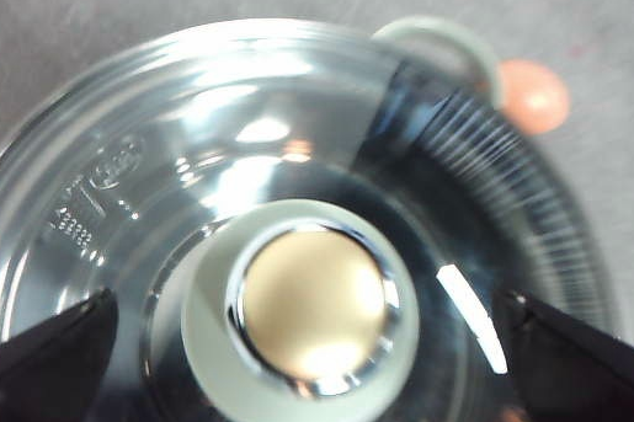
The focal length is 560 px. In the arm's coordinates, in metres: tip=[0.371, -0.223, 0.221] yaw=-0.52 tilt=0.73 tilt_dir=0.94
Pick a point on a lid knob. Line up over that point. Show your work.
Lid knob: at (303, 315)
Going straight down, the gripper lands at: (300, 313)
Offset right in the image ≈ 0.000 m
Offset up in the image ≈ -0.001 m
Image right, in the arm's axes = (cos(yaw), sin(yaw)) = (cos(-0.52), sin(-0.52)) = (0.868, -0.497)
Image up, in the arm's axes = (-sin(yaw), cos(yaw)) = (0.497, 0.868)
Move = offset right × image right + offset up × image up = 0.000 × (0.868, -0.497) + (-0.001) × (0.497, 0.868) = (0.000, -0.001) m
Target = tip + move = (0.371, -0.223) + (0.000, -0.001) = (0.371, -0.224) m
Length of the move = √(0.000² + (-0.001)²) = 0.001 m
Lined up to begin with (within 0.02 m)? 0.001 < 0.02, so yes
